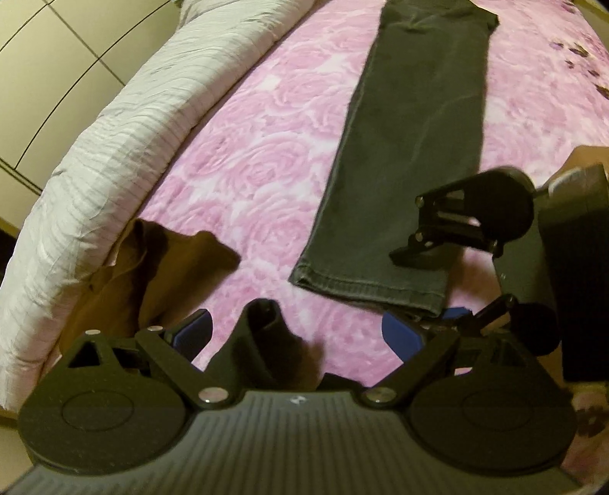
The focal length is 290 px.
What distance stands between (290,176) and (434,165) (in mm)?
177

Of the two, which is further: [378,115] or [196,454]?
[378,115]

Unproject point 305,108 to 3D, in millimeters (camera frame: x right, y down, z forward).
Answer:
(2, -216, 416)

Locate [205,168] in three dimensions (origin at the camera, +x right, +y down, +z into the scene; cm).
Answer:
(-16.0, -12.8, 43.7)

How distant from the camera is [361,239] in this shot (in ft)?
0.946

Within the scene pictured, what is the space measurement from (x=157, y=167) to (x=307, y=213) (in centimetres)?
32.4

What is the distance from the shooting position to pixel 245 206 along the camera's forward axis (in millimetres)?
366

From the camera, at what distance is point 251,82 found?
52.0cm

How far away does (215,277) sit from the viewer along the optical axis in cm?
34.0

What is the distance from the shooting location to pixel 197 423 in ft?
0.174

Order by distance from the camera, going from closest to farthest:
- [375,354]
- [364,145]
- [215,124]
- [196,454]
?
[196,454], [375,354], [364,145], [215,124]

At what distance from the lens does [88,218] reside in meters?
0.387

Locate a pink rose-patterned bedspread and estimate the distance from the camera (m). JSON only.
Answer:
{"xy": [265, 125], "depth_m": 0.432}

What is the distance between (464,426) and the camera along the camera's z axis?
48 millimetres

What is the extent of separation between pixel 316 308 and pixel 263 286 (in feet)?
0.219

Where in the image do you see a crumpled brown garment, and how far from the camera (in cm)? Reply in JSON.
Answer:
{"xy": [149, 267], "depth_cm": 35.1}

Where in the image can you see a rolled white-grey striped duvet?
[111, 133]

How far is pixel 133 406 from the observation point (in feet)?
0.174

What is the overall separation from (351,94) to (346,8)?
0.420 meters
